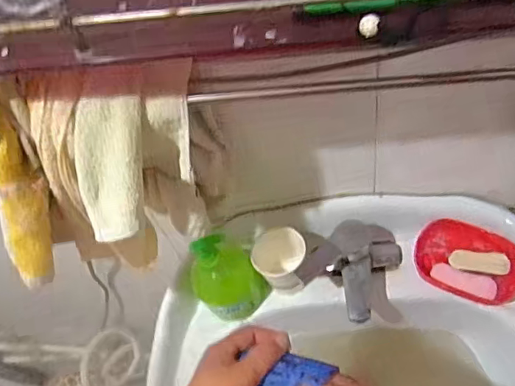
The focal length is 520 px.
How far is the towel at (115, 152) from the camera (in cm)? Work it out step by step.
Endpoints: (107, 66), (106, 245)
True span ≈ 15.9 cm
Span in the image = √((107 - 106)² + (245 - 66)²) = 179 px
Depth = focal length · true span / span in the image = 520 · 15.9 / 179 = 46.2 cm
